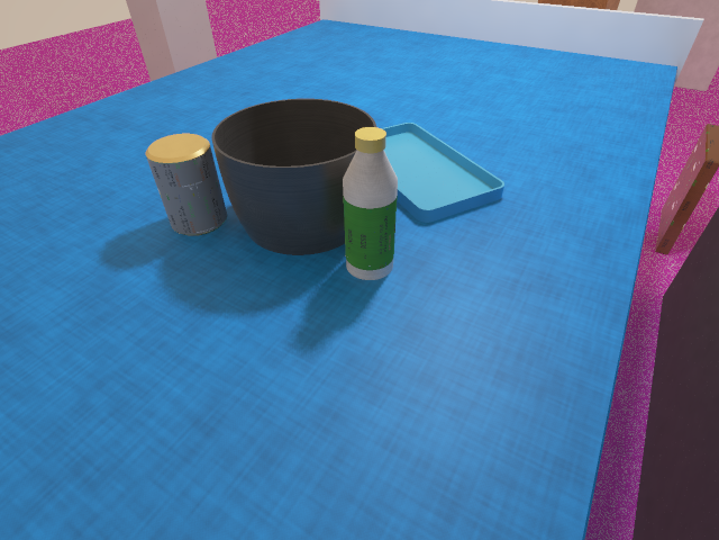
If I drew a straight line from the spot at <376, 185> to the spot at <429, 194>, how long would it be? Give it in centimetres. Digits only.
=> 22.7
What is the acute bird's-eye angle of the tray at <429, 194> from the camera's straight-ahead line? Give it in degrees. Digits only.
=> 27
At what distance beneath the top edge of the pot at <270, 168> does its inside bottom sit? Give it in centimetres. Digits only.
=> 12.5
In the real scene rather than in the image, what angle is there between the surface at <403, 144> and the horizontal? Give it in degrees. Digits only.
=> 0
